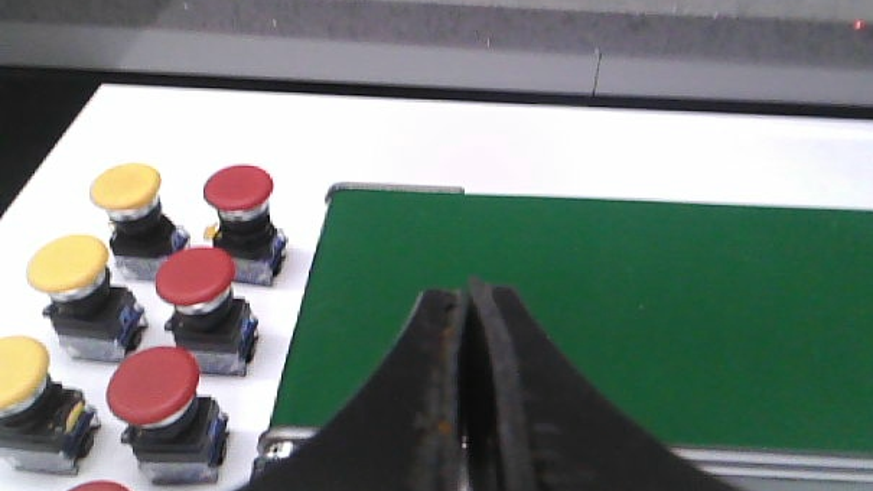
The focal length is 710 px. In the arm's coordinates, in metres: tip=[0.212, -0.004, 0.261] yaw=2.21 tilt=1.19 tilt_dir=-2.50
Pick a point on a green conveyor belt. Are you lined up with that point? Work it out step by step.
Green conveyor belt: pixel (621, 319)
Going straight down, the gripper lands: below the image
Error right in the image ~ 0.085 m
Error up in the image ~ 0.148 m
Image right, in the arm's axes = (cos(yaw), sin(yaw)) = (cos(2.21), sin(2.21)) = (-0.597, 0.803)
Image up, in the arm's axes = (-sin(yaw), cos(yaw)) = (-0.803, -0.597)
Move = error right * image right + error up * image up = 0.085 * (-0.597, 0.803) + 0.148 * (-0.803, -0.597) = (-0.170, -0.020) m
Target = tip + move = (0.212, -0.004) + (-0.170, -0.020) = (0.042, -0.024) m
Distance to move = sqrt((-0.170)**2 + (-0.020)**2) = 0.171 m
Lined up (within 0.02 m)? 0.171 >= 0.02, so no
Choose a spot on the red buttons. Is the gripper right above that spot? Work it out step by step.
Red buttons: pixel (196, 276)
Going straight down, the gripper lands: below the image
Error right in the image ~ -0.126 m
Error up in the image ~ 0.164 m
Image right, in the arm's axes = (cos(yaw), sin(yaw)) = (cos(2.21), sin(2.21)) = (-0.597, 0.803)
Image up, in the arm's axes = (-sin(yaw), cos(yaw)) = (-0.803, -0.597)
Move = error right * image right + error up * image up = -0.126 * (-0.597, 0.803) + 0.164 * (-0.803, -0.597) = (-0.056, -0.199) m
Target = tip + move = (0.212, -0.004) + (-0.056, -0.199) = (0.156, -0.203) m
Distance to move = sqrt((-0.056)**2 + (-0.199)**2) = 0.207 m
Lined up (within 0.02 m)? 0.207 >= 0.02, so no
